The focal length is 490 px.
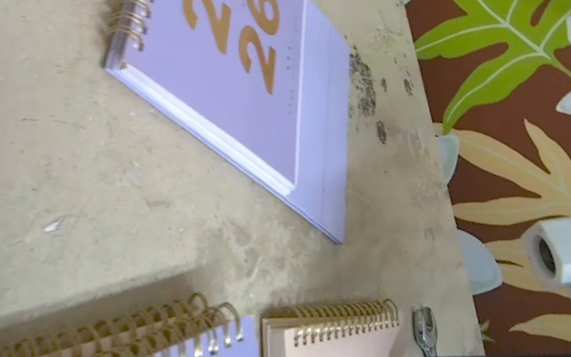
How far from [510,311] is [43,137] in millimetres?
550

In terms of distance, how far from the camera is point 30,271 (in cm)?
15.8

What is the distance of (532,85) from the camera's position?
56.3 cm

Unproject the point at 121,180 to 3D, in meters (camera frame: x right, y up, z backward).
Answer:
(-0.068, -0.002, -0.197)

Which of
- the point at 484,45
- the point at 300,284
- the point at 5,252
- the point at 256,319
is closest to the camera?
the point at 5,252

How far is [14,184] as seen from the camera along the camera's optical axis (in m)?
0.155

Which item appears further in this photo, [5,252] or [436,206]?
[436,206]

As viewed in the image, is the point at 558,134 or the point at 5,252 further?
the point at 558,134

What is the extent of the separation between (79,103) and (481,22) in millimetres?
502

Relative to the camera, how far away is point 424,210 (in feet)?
1.597

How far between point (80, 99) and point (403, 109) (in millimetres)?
357

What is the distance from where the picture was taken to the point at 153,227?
209mm

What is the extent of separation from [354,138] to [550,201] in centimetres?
27.2

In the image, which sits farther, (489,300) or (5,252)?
(489,300)

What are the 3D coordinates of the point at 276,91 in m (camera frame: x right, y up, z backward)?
(-0.007, 0.046, -0.280)

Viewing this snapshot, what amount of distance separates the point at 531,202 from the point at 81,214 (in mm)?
506

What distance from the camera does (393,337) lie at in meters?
0.362

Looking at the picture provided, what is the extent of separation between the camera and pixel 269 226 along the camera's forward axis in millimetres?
283

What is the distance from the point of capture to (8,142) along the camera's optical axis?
6.07 inches

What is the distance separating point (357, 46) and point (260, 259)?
0.220 m

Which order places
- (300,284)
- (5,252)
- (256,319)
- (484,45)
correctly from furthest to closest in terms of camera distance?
(484,45) → (300,284) → (256,319) → (5,252)

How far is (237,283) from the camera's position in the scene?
0.834ft

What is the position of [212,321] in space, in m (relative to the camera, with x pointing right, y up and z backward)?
(-0.031, -0.053, -0.206)
